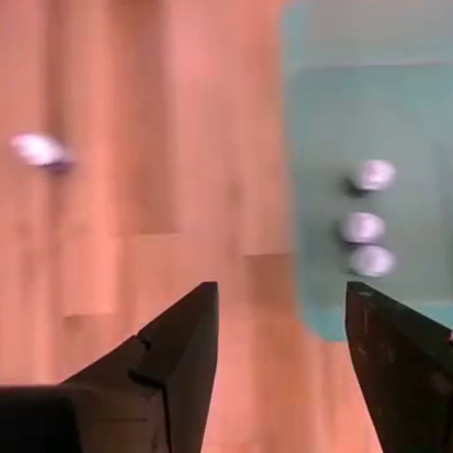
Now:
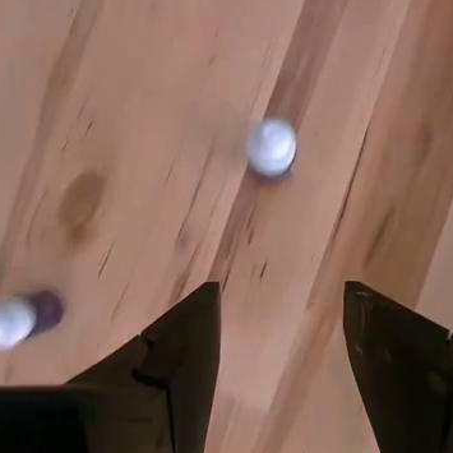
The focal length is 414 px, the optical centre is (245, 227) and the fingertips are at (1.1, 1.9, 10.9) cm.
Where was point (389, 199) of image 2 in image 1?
[137, 154]
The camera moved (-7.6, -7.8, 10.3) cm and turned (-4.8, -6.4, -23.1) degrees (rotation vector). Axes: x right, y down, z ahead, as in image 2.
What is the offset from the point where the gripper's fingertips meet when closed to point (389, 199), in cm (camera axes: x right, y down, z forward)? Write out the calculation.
Match in image 1: (137, 154)
Lens distortion: small
Without the rotation = (137, 154) rotated by (4.8, 6.4, 23.1) degrees = (226, 92)
Parallax in x = 226 − 389 = -163 px
Pixels from centre = 226 − 245 = -19 px
Depth = (focal length × move right − pixels from centre × move ahead) / parallax = (414 × (-7.6) − (-19) × 10.3) / (-163) = (-3146.4 − (-195.7)) / (-163) = -2950.7 / (-163) = 18.1 cm
Right of the camera = (x − centre x) × depth / focal length = (389 − 245) × 18.1 / 414 = 6.3 cm
Down from the camera = (y − centre y) × depth / focal length = (199 − 227) × 18.1 / 414 = -1.2 cm
Offset = (right, down, depth) − fingertips = (6.3, -1.2, 18.1) − (1.1, 1.9, 10.9) = (5.2, -3.1, 7.2) cm
Would closing now pinch that exact spot? no
